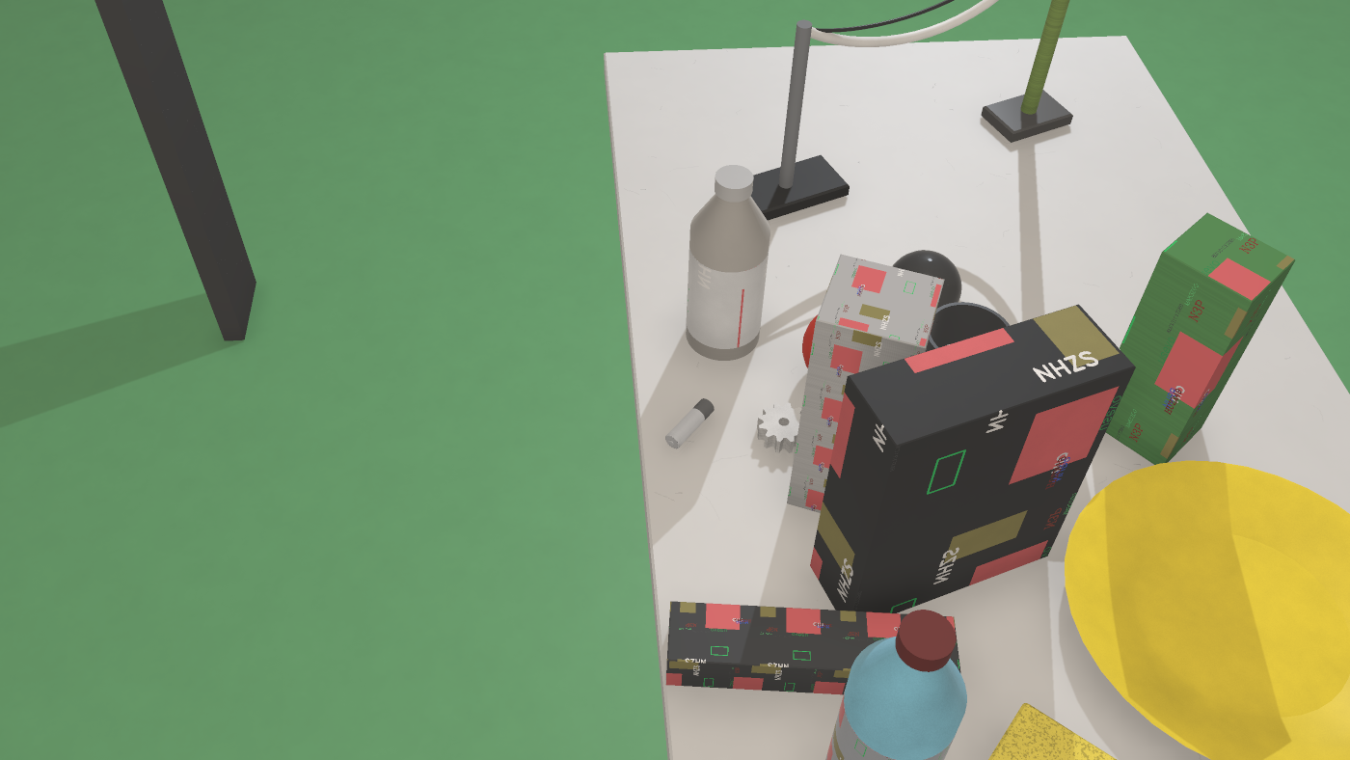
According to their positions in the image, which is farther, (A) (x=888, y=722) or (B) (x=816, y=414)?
(B) (x=816, y=414)

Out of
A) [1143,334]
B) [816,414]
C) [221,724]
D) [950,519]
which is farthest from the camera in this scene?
[221,724]

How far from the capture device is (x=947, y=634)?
62.5 cm

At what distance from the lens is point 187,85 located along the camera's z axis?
1.984 meters

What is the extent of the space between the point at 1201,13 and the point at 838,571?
9.226 feet

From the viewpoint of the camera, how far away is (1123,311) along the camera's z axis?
1.083 metres

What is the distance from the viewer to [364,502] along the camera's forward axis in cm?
200.3

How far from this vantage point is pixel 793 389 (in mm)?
1011

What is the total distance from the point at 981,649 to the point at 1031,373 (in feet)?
0.748

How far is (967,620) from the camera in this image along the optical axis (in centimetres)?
86.4

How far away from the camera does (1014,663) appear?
842mm

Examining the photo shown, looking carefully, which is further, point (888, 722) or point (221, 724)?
point (221, 724)

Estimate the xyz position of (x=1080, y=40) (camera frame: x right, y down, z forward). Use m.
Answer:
(0.474, -0.397, 1.382)

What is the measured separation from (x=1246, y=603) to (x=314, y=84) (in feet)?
8.094

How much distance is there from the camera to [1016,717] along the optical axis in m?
0.773

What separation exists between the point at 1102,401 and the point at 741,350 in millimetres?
348

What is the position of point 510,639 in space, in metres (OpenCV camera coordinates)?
(-0.255, 0.404, 1.835)

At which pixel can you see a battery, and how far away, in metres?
[689,423], 0.965 metres
